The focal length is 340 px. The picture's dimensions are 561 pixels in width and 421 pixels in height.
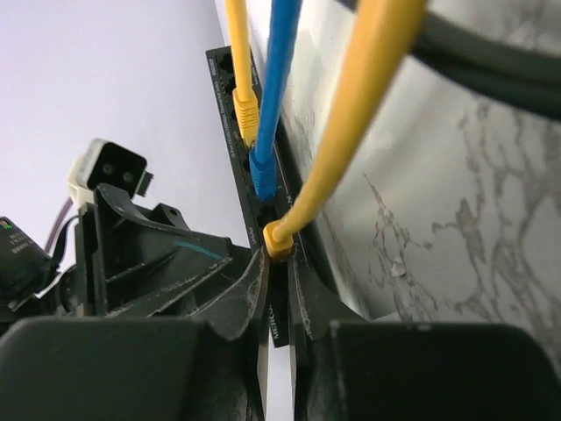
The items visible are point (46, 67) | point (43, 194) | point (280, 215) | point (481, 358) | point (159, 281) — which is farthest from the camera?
point (43, 194)

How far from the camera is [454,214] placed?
0.055 m

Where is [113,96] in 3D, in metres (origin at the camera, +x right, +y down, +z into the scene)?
(-0.226, -0.156, 0.465)

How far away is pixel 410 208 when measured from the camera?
69 mm

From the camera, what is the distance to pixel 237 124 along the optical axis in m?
0.171

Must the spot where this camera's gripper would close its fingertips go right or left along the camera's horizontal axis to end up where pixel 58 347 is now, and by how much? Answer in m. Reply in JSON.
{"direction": "left", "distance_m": 0.019}

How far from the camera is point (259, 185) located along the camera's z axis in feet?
0.485

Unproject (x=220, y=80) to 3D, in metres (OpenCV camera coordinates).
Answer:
(-0.031, -0.069, 0.179)

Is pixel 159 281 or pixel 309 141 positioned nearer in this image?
pixel 309 141

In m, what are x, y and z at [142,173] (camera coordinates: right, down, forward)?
(-0.117, -0.033, 0.292)

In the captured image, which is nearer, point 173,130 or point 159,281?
point 159,281

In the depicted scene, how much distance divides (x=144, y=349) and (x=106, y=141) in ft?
0.887

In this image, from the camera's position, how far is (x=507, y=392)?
0.030 meters

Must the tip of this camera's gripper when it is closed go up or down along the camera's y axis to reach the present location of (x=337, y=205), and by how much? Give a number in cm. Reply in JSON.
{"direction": "up", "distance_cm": 2.3}

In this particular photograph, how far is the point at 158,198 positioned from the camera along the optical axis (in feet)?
1.700

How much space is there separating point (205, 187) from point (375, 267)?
1.493ft

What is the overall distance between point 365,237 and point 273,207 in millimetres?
67

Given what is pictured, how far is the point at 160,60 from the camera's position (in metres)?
0.464

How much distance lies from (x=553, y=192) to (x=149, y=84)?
510 mm

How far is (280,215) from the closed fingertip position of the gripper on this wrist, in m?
0.021

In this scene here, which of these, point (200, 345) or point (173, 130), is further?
point (173, 130)

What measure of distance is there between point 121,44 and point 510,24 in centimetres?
51.4

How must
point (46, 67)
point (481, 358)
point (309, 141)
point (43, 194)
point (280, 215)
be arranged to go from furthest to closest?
point (43, 194), point (46, 67), point (280, 215), point (309, 141), point (481, 358)

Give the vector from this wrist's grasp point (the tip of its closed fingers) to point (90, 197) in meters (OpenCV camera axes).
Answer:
(-0.140, -0.031, 0.109)

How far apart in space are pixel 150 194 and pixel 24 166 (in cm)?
16.9

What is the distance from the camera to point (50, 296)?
0.248 metres

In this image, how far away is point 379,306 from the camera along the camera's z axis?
4.05 inches
